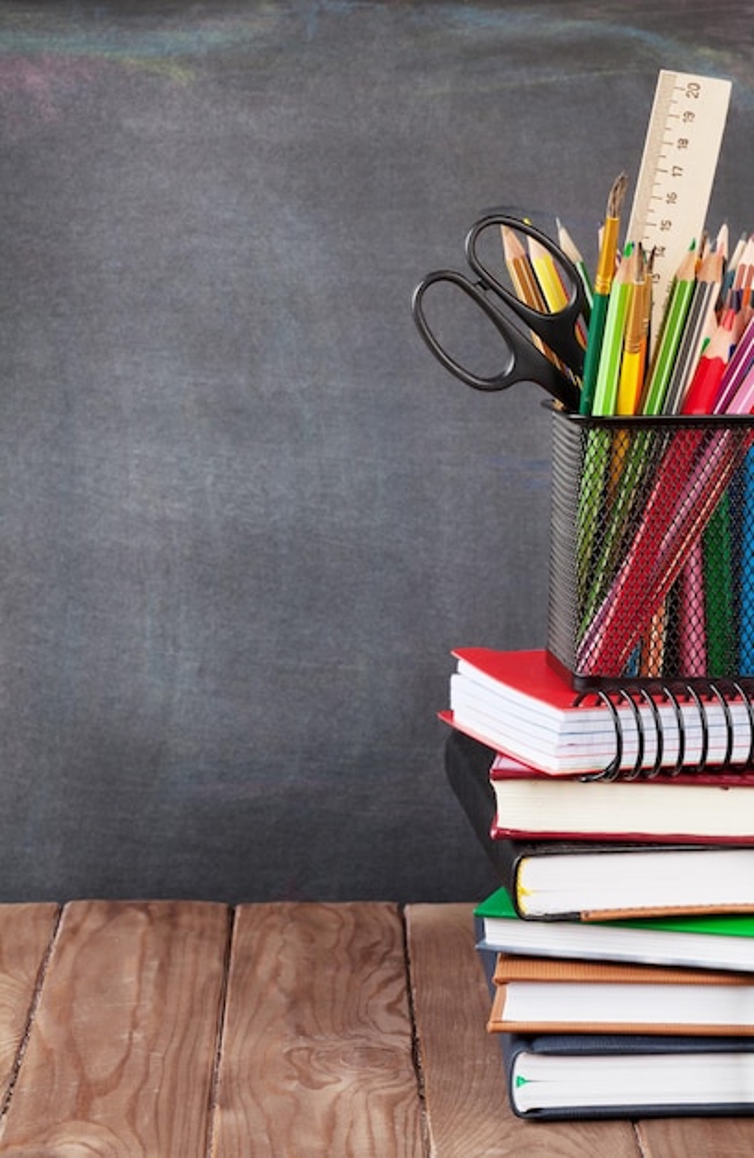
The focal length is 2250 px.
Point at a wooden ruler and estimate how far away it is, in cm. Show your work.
Position in the image: (677, 172)
Edges: (653, 337), (695, 76)
Apparent size = √((695 − 653)² + (337 − 76)²) = 264 px
Real size ≈ 9.7 cm
Depth = focal length × real size / apparent size = 2250 × 9.7 / 264 = 82.7 cm
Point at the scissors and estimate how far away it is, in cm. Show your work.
Position in the image: (507, 326)
Edges: (466, 237), (577, 409)
Apparent size = √((577 − 466)² + (409 − 237)²) = 205 px
Real size ≈ 7.4 cm
Depth = focal length × real size / apparent size = 2250 × 7.4 / 205 = 81.2 cm
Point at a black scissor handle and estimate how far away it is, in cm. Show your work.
Position in the image: (512, 341)
Edges: (416, 289), (577, 407)
Apparent size = √((577 − 416)² + (407 − 289)²) = 200 px
Real size ≈ 7.2 cm
Depth = focal length × real size / apparent size = 2250 × 7.2 / 200 = 81.0 cm
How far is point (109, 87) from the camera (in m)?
0.98
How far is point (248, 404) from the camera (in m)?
1.00
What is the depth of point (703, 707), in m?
0.80
